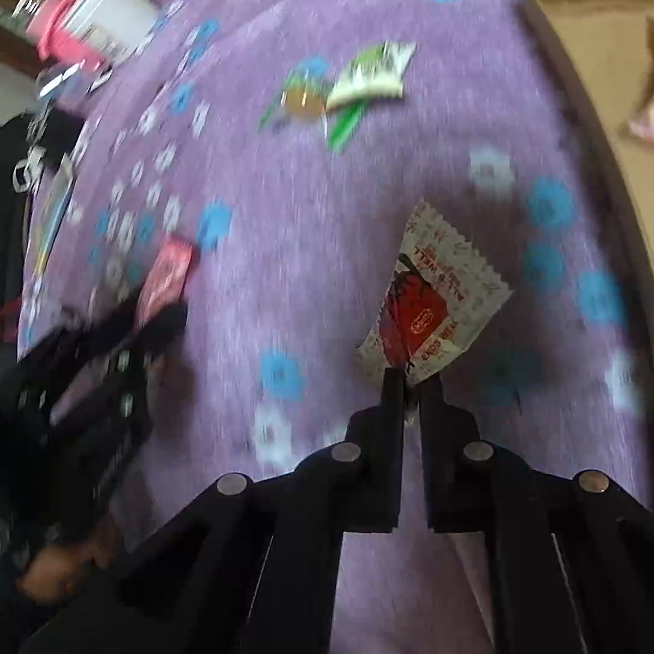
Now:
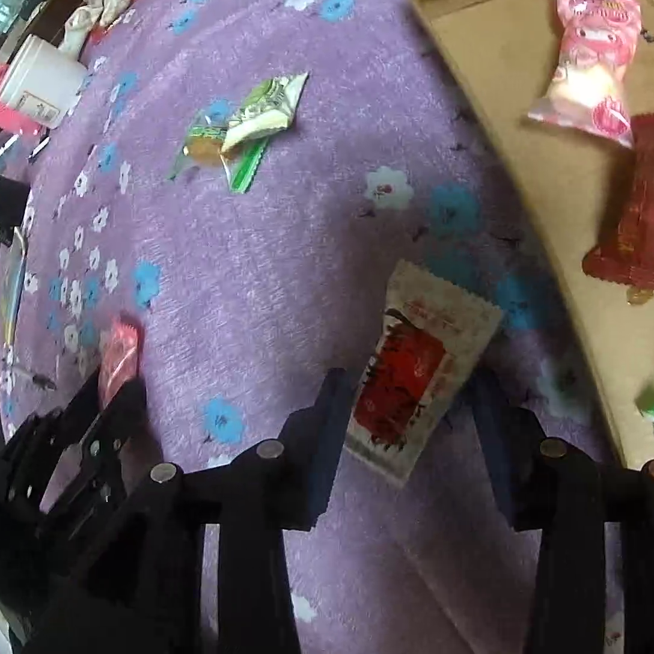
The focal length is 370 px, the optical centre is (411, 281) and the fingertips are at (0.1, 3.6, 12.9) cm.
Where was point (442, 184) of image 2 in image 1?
[542, 177]
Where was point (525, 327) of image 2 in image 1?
[602, 321]
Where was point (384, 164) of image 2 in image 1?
[488, 147]
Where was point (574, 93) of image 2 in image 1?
out of view
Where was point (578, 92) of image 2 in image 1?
out of view
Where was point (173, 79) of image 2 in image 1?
[263, 32]
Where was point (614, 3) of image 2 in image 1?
out of view
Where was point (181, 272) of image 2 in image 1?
[256, 219]
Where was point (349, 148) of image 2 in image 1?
[454, 126]
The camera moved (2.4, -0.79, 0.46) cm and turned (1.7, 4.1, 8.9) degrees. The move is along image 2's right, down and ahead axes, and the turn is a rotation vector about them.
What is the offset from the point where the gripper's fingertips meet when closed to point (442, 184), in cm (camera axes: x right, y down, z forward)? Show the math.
Match in image 1: (542, 177)
Lens distortion: too large to triangulate
Depth by eye ~ 13.8 cm
Right of the camera = (x - centre x) * depth / focal length = (442 - 411) * 13.8 / 370 = 1.2 cm
Down from the camera = (y - centre y) * depth / focal length = (184 - 281) * 13.8 / 370 = -3.6 cm
Offset = (right, down, depth) - fingertips = (1.2, -3.6, 13.8) - (0.1, 3.6, 12.9) = (1.1, -7.2, 0.9) cm
Is that point where the fingertips would close? no
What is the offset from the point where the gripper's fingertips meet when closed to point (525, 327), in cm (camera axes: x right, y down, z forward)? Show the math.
Match in image 1: (602, 321)
Lens distortion: too large to triangulate
Depth by eye ~ 12.4 cm
Right of the camera ~ 4.0 cm
Down from the camera ~ 1.6 cm
Offset = (right, down, depth) - fingertips = (4.0, 1.6, 12.4) - (0.1, 3.6, 12.9) = (3.9, -2.0, -0.5) cm
Is that point where the fingertips would close? no
